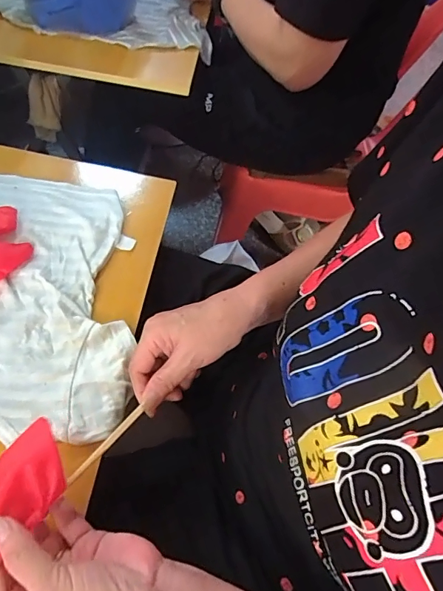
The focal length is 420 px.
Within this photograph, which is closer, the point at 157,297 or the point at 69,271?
the point at 69,271

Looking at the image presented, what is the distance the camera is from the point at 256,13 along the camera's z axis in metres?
0.608

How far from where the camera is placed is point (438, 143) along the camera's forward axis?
0.812 ft

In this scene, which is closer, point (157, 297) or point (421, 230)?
point (421, 230)

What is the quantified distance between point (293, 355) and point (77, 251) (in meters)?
0.280

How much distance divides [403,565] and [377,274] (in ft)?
0.461

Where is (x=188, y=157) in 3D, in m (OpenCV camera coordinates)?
(-0.110, -0.434, 1.269)

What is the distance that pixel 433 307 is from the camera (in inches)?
8.96

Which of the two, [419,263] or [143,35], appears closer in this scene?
[419,263]

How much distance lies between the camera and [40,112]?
77.2cm

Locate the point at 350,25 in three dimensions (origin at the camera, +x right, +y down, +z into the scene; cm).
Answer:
(17.8, -39.1, 61.4)

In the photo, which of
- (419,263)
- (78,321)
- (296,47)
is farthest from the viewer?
(296,47)

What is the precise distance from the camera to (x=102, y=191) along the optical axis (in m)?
0.505

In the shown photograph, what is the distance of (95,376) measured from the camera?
1.267 ft

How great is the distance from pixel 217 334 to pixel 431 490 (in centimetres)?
19.8

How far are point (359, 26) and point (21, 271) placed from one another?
582mm

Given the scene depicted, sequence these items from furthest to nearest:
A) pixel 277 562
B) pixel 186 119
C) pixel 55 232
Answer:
pixel 186 119 → pixel 55 232 → pixel 277 562

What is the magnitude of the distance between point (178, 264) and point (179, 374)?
0.695ft

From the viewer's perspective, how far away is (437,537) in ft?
0.657

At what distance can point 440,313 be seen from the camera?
22.4 cm

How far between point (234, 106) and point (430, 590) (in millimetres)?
693

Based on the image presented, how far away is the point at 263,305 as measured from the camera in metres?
0.387

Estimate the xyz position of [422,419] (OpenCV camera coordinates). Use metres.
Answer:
(0.092, 0.057, 0.223)
